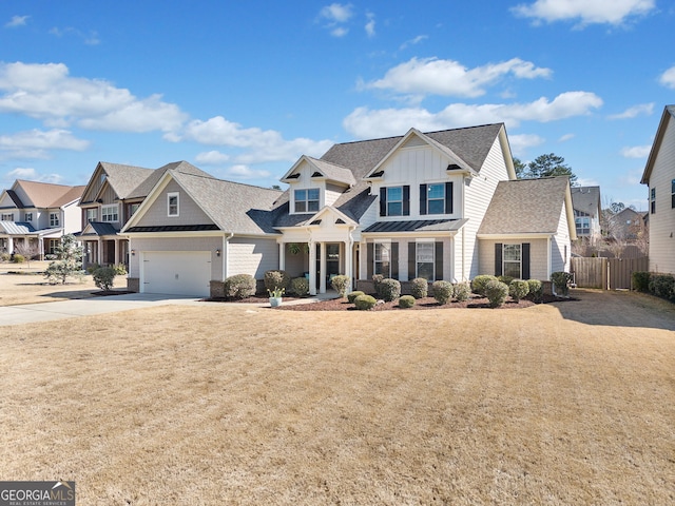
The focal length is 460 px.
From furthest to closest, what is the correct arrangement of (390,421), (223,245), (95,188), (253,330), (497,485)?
(95,188) → (223,245) → (253,330) → (390,421) → (497,485)

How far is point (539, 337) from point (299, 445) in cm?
818

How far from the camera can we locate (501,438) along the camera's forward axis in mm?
5910

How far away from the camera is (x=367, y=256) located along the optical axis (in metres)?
22.7

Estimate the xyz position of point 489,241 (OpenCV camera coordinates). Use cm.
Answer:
(770, -56, 2322)

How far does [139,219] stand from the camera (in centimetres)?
2473

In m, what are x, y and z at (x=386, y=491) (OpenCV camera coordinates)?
(0.51, 2.48, 4.77)

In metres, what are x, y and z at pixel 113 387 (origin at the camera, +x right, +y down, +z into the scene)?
(-3.88, 2.33, 7.95)

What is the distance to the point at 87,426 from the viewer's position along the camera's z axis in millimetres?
6336

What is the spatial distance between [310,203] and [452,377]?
17.4 meters

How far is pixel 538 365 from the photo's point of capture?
9156 millimetres

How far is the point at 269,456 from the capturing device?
548cm

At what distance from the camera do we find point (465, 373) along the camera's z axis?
8.64m

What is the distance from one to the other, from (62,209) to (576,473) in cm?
6227

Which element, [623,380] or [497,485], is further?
[623,380]

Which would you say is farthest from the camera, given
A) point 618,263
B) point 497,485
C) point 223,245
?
point 618,263

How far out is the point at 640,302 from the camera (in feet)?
64.1

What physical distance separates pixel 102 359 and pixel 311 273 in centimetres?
1327

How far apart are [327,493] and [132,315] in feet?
43.4

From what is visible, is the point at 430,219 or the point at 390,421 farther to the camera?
the point at 430,219

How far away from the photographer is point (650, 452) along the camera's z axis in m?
5.50

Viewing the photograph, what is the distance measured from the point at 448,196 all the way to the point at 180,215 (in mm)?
13293

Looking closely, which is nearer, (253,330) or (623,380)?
(623,380)
